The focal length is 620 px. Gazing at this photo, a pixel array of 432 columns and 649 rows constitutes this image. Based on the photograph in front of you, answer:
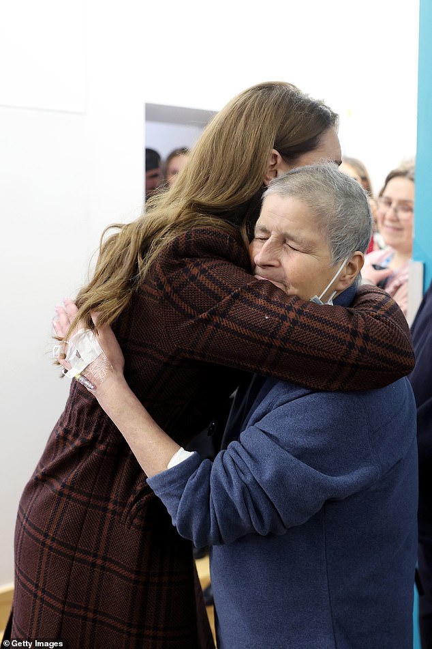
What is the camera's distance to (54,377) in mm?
2994

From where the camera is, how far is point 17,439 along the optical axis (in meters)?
2.94

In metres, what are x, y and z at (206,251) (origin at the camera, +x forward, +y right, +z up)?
(1.17, -0.02, 0.14)

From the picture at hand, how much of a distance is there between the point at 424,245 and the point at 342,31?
8.96 feet

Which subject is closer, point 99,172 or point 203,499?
point 203,499

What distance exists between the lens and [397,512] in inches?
49.0

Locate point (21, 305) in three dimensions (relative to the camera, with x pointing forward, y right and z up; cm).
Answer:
(289, -91, 9)

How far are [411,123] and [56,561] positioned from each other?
17.0 ft

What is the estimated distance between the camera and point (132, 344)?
1272 millimetres

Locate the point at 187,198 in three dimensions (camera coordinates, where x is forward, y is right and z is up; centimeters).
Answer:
(130, -6, 26)

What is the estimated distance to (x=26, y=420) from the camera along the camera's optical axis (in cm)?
295

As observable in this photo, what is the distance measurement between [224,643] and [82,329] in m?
0.73

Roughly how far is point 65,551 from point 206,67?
108 inches

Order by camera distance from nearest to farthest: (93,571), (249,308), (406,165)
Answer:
1. (249,308)
2. (93,571)
3. (406,165)

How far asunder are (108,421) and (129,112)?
2203 mm

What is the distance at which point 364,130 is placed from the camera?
5.77 m

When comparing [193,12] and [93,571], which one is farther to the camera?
[193,12]

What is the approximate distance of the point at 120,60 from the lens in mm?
3072

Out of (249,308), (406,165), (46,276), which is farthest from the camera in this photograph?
(406,165)

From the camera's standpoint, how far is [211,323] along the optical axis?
1.10m

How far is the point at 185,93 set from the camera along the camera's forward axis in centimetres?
330

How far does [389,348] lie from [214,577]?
630 millimetres

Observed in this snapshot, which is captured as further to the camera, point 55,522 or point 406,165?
point 406,165
